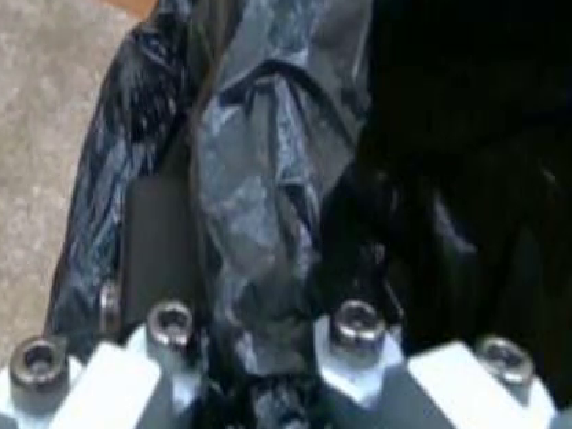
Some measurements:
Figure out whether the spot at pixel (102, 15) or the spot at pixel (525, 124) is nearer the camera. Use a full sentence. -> In the comparison between the spot at pixel (525, 124) and the spot at pixel (102, 15), the closer to the camera is the spot at pixel (525, 124).
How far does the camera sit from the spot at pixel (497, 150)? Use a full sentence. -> The distance between the lens and the spot at pixel (497, 150) is 23.3 cm.
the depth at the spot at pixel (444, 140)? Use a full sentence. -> Measured from the camera, the spot at pixel (444, 140) is 22.9 cm away.
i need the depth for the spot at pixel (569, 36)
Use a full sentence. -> Along the camera's viewing axis, the spot at pixel (569, 36) is 21.8 cm out.
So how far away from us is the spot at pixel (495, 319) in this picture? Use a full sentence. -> From where the picture was taken, the spot at pixel (495, 319) is about 24.2 cm away.
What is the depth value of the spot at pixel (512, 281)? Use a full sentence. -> Relative to the camera, the spot at pixel (512, 281) sits at a depth of 24.1 cm.
